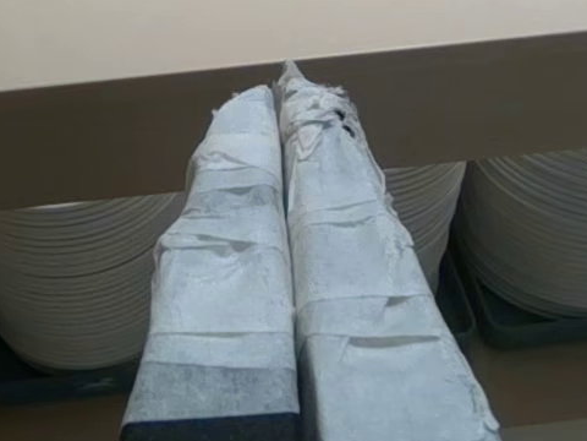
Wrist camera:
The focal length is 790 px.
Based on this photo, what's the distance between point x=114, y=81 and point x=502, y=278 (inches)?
21.8 in

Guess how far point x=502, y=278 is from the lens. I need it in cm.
84.5 cm

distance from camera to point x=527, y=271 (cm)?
81.8 cm

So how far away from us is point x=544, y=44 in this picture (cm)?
42.8 cm

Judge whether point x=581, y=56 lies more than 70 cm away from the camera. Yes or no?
no

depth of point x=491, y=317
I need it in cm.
83.6 cm

